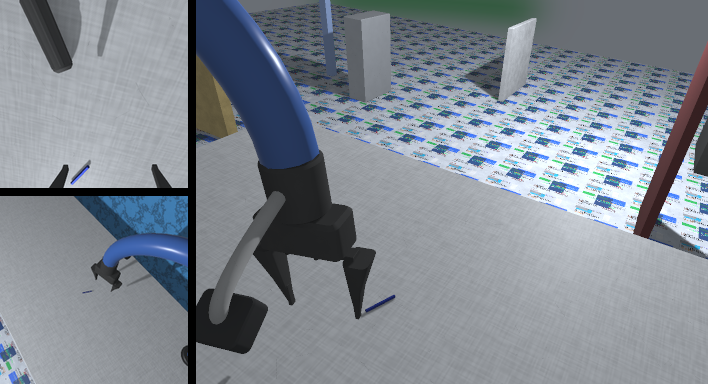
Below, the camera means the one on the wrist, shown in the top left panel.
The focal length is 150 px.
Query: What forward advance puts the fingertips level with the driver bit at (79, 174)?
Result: 38 mm
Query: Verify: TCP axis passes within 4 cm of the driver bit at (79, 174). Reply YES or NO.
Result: NO
